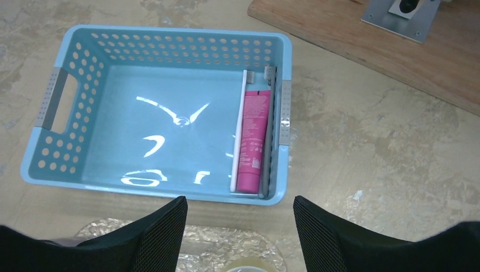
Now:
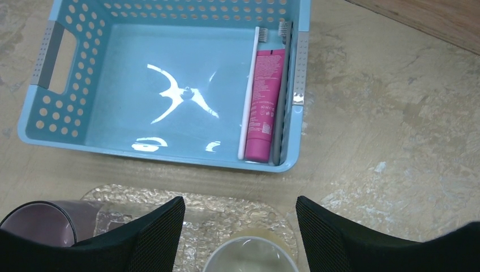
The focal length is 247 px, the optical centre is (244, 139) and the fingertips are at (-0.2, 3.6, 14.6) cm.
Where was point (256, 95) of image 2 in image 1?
[245, 133]
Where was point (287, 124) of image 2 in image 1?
[274, 160]
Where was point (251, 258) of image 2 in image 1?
out of view
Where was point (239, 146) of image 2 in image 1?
[231, 179]
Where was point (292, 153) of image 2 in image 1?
[280, 186]
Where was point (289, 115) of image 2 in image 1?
[276, 152]
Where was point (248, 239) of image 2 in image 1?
[241, 269]
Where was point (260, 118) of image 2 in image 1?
[249, 153]
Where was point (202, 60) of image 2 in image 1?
[195, 98]
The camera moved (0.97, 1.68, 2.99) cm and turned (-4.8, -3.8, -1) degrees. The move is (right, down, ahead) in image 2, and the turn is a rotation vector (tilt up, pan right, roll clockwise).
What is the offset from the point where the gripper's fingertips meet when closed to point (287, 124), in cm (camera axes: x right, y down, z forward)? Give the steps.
Match in image 1: (274, 160)
Lens distortion: small
Without the rotation = (274, 160) rotated by (4.8, 3.8, 1) degrees = (290, 140)
Parallax in y = 140 − 124 = 16 px
Pixels from centre = 140 − 139 = 1 px
Depth = (focal length × move down − pixels from centre × move ahead) ÷ parallax = (247 × 1.68 − 1 × 2.99) ÷ 16 = (414.96 − 2.99) ÷ 16 = 411.97 ÷ 16 = 25.7 cm
Right of the camera = (x − centre x) × depth ÷ focal length = (287 − 244) × 25.7 ÷ 247 = 4.5 cm
Down from the camera = (y − centre y) × depth ÷ focal length = (124 − 139) × 25.7 ÷ 247 = -1.6 cm
From the fingertips = (right, down, depth) − fingertips = (4.5, -1.6, 25.7) − (-0.2, 3.6, 14.6) = (4.7, -5.2, 11.1) cm
Between the fingers? no
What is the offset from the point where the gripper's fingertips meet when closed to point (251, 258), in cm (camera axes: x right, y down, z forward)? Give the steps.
Match in image 1: out of view, so can't triangulate
Depth ≈ 20.7 cm
Right of the camera = (x − centre x) × depth ÷ focal length = (251 − 244) × 20.7 ÷ 247 = 0.6 cm
Down from the camera = (y − centre y) × depth ÷ focal length = (258 − 139) × 20.7 ÷ 247 = 10.0 cm
From the fingertips = (right, down, depth) − fingertips = (0.6, 10.0, 20.7) − (-0.2, 3.6, 14.6) = (0.8, 6.4, 6.1) cm
Between the fingers? no
